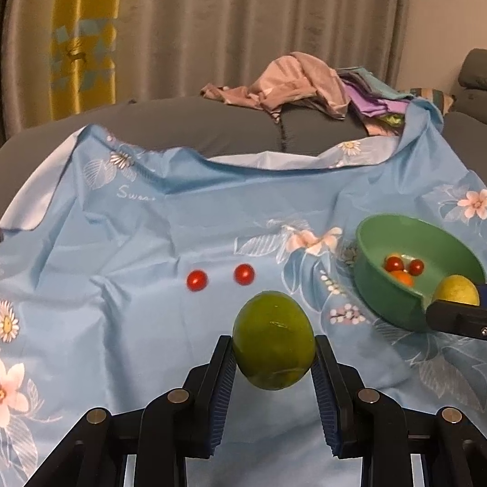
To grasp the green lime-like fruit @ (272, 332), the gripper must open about 3.1 centimeters.
